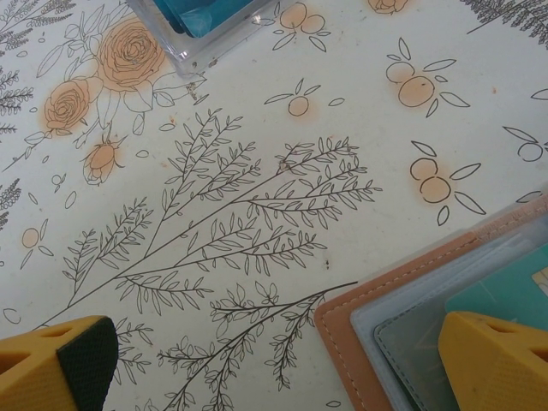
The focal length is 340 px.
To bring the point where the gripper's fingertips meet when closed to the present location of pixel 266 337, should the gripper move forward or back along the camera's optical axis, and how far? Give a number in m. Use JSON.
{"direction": "forward", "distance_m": 0.023}

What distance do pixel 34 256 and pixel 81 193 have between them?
0.035m

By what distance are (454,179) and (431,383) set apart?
64 millimetres

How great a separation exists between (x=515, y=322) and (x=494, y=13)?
0.349ft

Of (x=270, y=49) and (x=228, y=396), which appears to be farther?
(x=270, y=49)

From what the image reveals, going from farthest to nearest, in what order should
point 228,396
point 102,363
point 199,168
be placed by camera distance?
point 199,168, point 228,396, point 102,363

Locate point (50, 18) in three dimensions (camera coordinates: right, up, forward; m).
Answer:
(-0.118, 0.100, 0.179)

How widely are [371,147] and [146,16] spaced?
11.4 centimetres

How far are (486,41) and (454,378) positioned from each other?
11.2cm

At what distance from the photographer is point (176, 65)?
0.487ft

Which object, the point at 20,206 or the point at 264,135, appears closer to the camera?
the point at 264,135

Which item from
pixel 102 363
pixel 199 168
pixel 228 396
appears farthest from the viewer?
pixel 199 168

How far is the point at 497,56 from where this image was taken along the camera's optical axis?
11.7 cm

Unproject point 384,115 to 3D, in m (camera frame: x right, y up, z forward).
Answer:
(0.042, 0.033, 0.123)

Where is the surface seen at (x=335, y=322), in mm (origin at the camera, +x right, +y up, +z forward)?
(21, -39, 111)

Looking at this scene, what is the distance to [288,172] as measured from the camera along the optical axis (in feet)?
0.418

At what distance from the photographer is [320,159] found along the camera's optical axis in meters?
0.125

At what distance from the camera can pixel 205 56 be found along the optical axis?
5.74 inches

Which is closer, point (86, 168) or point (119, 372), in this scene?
point (119, 372)

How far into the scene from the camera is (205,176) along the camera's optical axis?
136 millimetres

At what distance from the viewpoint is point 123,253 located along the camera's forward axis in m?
0.138

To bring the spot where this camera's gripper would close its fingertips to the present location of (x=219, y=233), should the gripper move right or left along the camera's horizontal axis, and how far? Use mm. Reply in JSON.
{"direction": "left", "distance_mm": 21}

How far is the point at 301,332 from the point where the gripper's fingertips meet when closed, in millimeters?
24

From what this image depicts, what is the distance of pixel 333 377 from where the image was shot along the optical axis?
0.109 m

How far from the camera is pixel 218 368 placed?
119mm

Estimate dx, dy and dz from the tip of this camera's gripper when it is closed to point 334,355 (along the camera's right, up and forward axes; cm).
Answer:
(1.9, -1.4, 1.6)

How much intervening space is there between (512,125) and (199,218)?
4.53 inches
